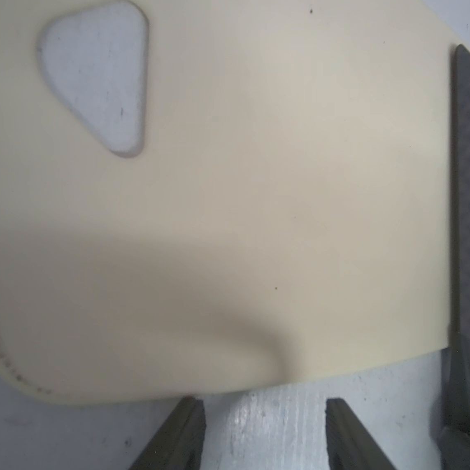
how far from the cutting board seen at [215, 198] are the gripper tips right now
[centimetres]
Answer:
6 centimetres in a straight line.
